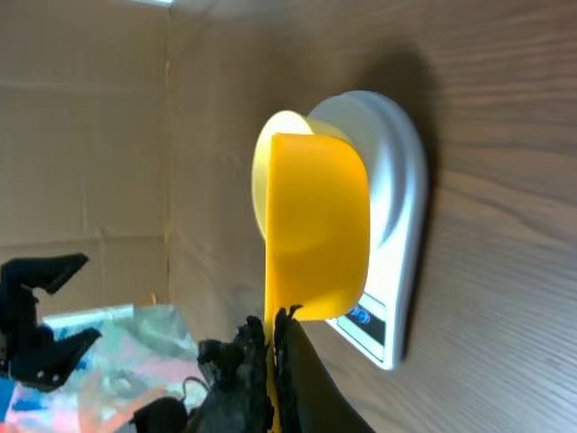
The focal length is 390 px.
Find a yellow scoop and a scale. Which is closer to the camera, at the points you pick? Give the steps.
Yellow scoop: at (311, 199), depth ~ 11.5 cm
Scale: at (360, 112), depth ~ 29.6 cm
Compare the depths: 11.5 < 29.6
Closer to the camera: yellow scoop
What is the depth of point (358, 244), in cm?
11.6
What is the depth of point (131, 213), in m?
1.053
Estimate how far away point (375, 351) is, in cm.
32.7
